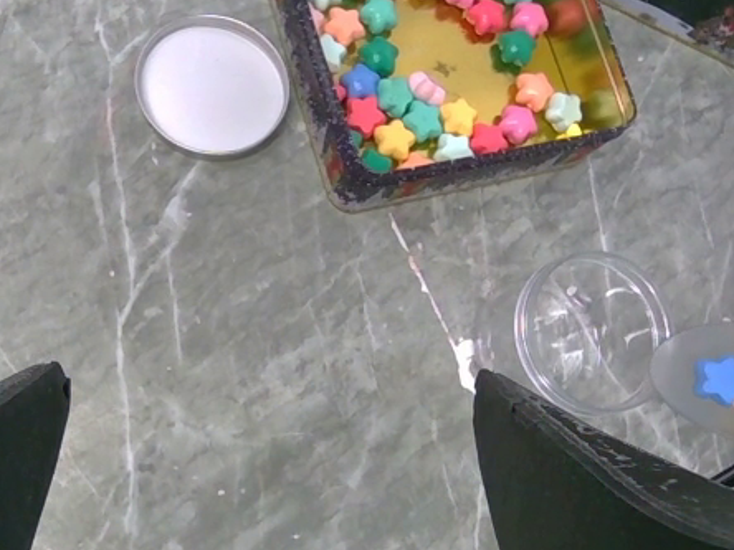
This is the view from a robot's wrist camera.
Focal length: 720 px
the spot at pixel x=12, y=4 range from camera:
38 cm
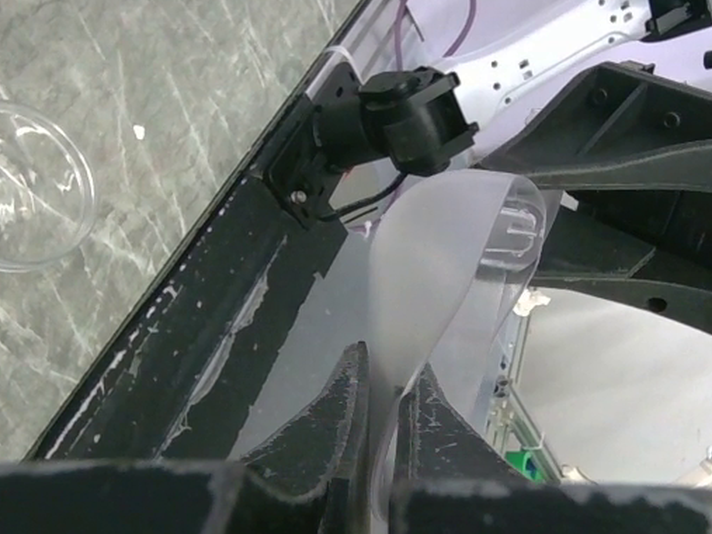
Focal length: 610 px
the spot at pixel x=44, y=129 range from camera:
39 cm
